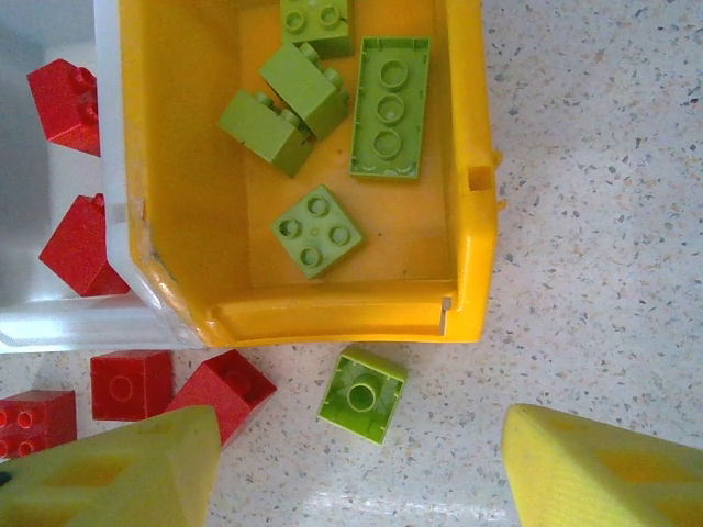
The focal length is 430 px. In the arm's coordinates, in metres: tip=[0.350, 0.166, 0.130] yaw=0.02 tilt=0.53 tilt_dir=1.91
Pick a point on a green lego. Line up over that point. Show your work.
Green lego: pixel (363, 393)
Where the gripper would land: (402, 349)
Offset right in the image: about -0.017 m
Offset up in the image: about -0.018 m
Image right, in the arm's axes = (cos(yaw), sin(yaw)) = (cos(0.02), sin(0.02)) = (1.000, 0.020)
Image up, in the arm's axes = (-sin(yaw), cos(yaw)) = (-0.020, 1.000)
Move = offset right * image right + offset up * image up = -0.017 * (1.000, 0.020) + (-0.018) * (-0.020, 1.000) = (-0.017, -0.018) m
Goal = tip + move = (0.350, 0.166) + (-0.017, -0.018) = (0.333, 0.148) m
Length of the move = sqrt((-0.017)^2 + (-0.018)^2) = 0.025 m
Lined up before the move (within 0.02 m)? 0.025 >= 0.02, so no
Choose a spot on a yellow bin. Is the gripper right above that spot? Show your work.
Yellow bin: pixel (472, 165)
Where the gripper would land: (402, 349)
Offset right in the image: about 0.027 m
Offset up in the image: about 0.066 m
Image right, in the arm's axes = (cos(yaw), sin(yaw)) = (cos(0.02), sin(0.02)) = (1.000, 0.020)
Image up, in the arm's axes = (-sin(yaw), cos(yaw)) = (-0.020, 1.000)
Move = offset right * image right + offset up * image up = 0.027 * (1.000, 0.020) + 0.066 * (-0.020, 1.000) = (0.026, 0.067) m
Goal = tip + move = (0.350, 0.166) + (0.026, 0.067) = (0.376, 0.233) m
Length of the move = sqrt(0.026^2 + 0.067^2) = 0.072 m
Lined up (within 0.02 m)? 0.072 >= 0.02, so no
